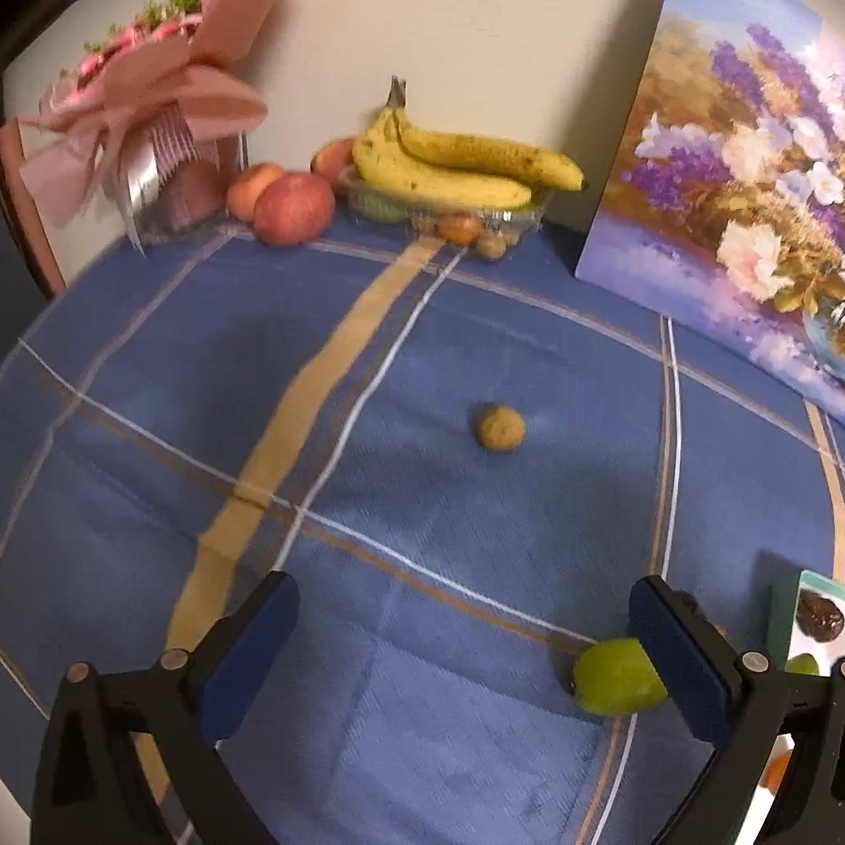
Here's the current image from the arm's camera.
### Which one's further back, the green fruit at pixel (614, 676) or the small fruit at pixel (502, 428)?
The small fruit

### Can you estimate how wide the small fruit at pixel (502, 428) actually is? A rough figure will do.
~0.03 m

